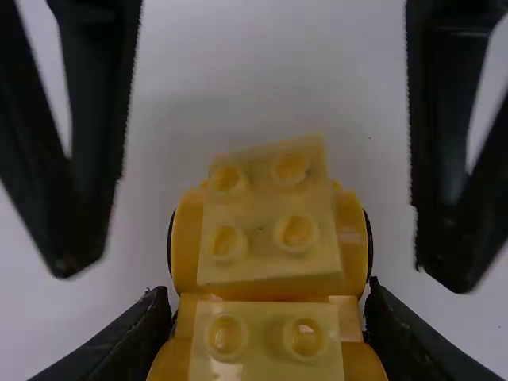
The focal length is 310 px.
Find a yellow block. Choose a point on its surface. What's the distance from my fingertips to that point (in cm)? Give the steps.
Where the fingertips would meet: at (262, 305), depth ~ 9.5 cm
Yellow block: at (244, 340), depth ~ 6.2 cm
Ahead = object depth - fingertip depth = 6.2 - 9.5 = -3.3 cm
Right of the fingertips ~ -0.4 cm
Down from the fingertips ~ -0.5 cm
Straight-line distance = sqrt(ahead**2 + right**2 + down**2) = sqrt((-3.3)**2 + (-0.4)**2 + (-0.5)**2) = 3.4 cm
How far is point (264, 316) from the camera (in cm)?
6.4
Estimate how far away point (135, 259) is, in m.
0.116
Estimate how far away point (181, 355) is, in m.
0.071
